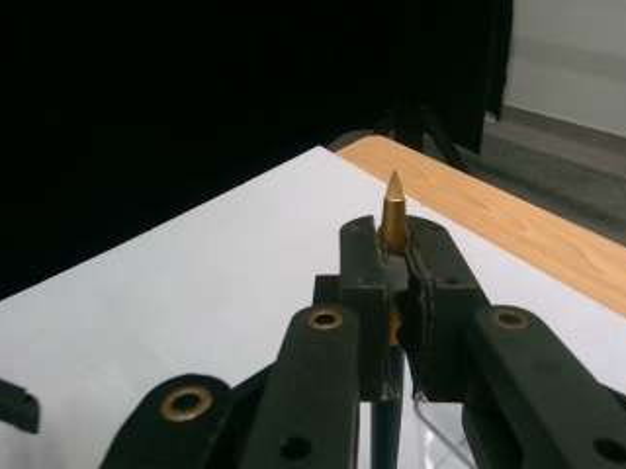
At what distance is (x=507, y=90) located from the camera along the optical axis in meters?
1.733

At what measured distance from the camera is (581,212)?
4.273 feet

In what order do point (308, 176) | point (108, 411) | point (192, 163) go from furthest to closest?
1. point (192, 163)
2. point (308, 176)
3. point (108, 411)

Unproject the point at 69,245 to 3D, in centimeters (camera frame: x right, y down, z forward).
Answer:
(-52.9, 2.4, 96.9)

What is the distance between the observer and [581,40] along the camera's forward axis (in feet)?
4.572

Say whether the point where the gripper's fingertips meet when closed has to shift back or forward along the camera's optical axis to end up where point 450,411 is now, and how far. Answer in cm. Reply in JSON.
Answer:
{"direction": "forward", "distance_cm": 17.2}

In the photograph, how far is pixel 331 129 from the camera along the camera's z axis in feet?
4.354

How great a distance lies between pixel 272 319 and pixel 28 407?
0.590 ft

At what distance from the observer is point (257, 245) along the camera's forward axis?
1.497ft

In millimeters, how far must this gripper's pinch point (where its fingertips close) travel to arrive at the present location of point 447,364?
38

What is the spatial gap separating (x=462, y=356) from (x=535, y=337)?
0.60 inches

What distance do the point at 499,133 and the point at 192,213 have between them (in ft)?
5.185

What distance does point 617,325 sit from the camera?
1.001 ft

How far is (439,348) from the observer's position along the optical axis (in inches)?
3.02

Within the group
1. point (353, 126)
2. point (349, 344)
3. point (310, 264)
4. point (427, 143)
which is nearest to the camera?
point (349, 344)

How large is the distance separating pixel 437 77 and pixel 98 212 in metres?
1.077

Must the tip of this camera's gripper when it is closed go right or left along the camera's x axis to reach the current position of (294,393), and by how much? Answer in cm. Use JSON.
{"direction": "left", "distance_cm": 2.1}

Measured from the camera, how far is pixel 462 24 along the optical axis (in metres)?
1.221

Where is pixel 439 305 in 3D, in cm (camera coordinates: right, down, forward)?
(2.3, 1.3, 7.6)

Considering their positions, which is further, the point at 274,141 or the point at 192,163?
the point at 274,141

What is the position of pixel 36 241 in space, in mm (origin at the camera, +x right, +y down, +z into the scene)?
(-570, 14, 923)

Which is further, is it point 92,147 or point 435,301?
point 92,147

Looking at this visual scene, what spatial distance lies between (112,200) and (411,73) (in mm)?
978

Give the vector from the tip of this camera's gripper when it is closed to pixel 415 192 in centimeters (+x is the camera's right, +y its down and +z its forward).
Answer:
(10.7, -6.0, 39.8)

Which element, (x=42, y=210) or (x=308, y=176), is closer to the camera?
(x=308, y=176)

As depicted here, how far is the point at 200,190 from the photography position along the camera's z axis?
1114mm

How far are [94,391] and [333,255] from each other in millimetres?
233
